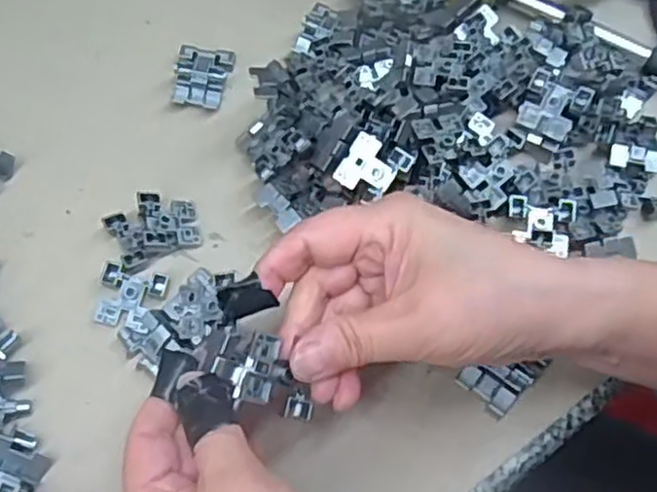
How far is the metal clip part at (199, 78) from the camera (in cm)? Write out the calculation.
Edges: (208, 48), (199, 109)
Actual span ≈ 3.6 cm
Span in the image = √((208 - 199)² + (109 - 48)²) = 62 px
Focal length ≈ 720 px
Distance = focal length · actual span / span in the image = 720 · 3.6 / 62 = 41.8 cm
